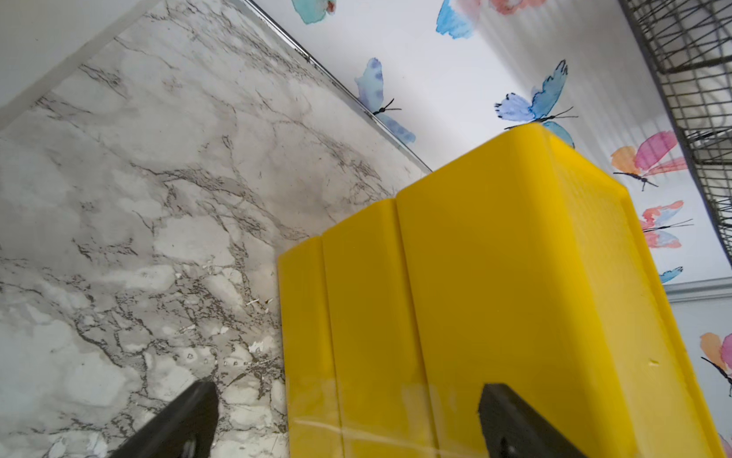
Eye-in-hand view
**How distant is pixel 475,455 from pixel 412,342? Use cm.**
5.0 centimetres

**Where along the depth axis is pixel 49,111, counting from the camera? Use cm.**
19.1 centimetres

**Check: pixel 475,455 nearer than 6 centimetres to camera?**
No

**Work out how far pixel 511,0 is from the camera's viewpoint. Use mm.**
329 millimetres

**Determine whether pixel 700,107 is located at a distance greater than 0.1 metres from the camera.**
Yes

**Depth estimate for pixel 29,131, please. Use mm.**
182 millimetres

